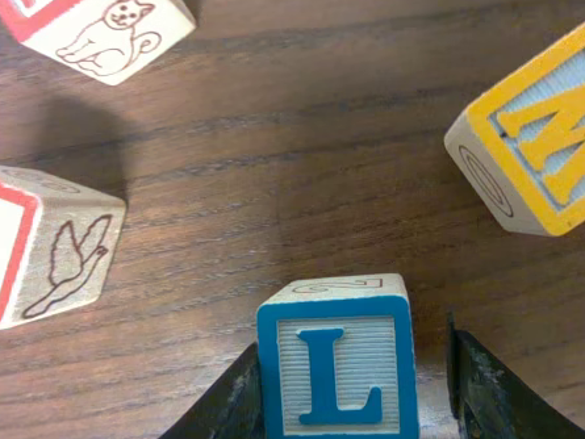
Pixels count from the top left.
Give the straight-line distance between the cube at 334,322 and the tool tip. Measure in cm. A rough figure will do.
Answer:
2 centimetres
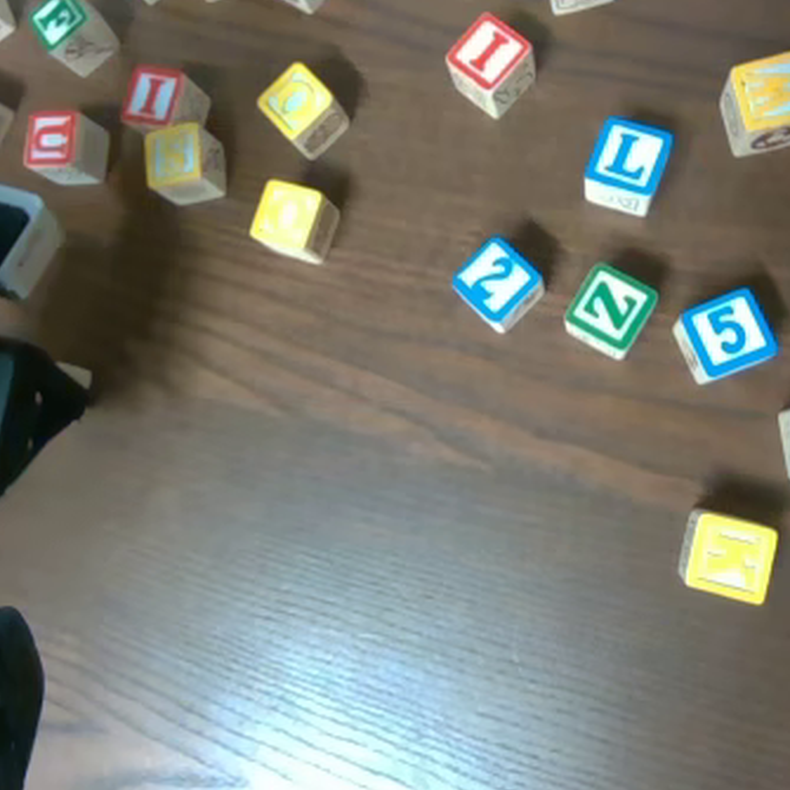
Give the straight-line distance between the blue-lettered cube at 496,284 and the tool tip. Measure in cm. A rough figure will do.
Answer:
26 centimetres
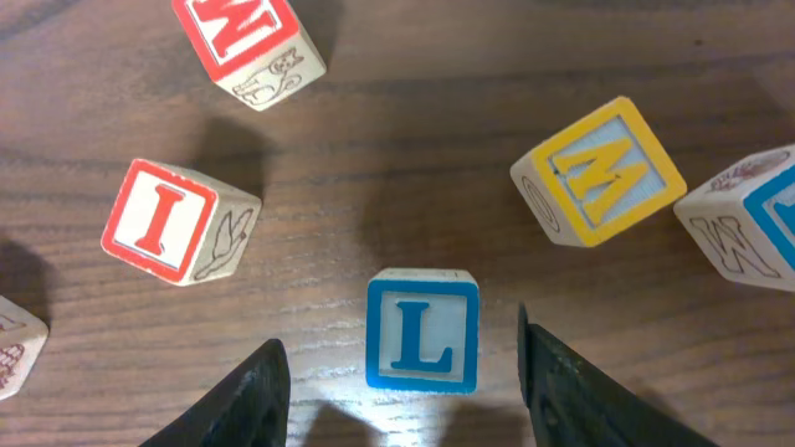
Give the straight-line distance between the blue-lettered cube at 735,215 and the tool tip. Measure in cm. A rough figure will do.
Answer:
10 centimetres
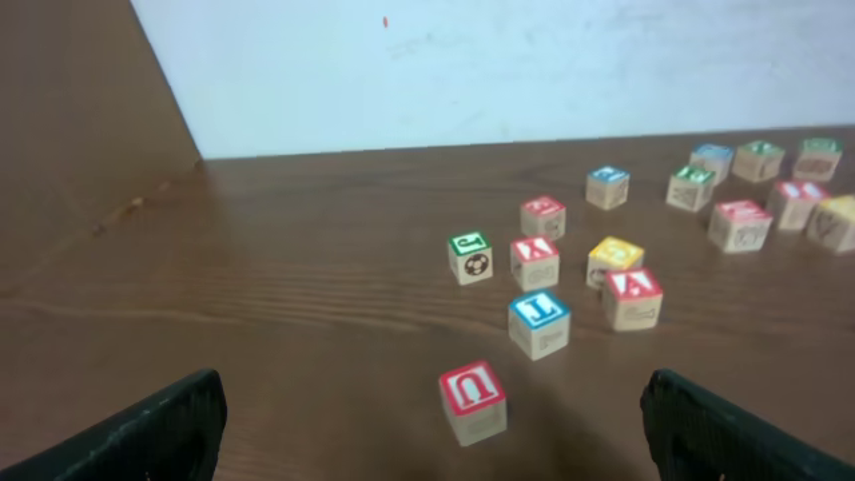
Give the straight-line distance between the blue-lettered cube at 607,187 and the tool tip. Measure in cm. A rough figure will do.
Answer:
37 centimetres
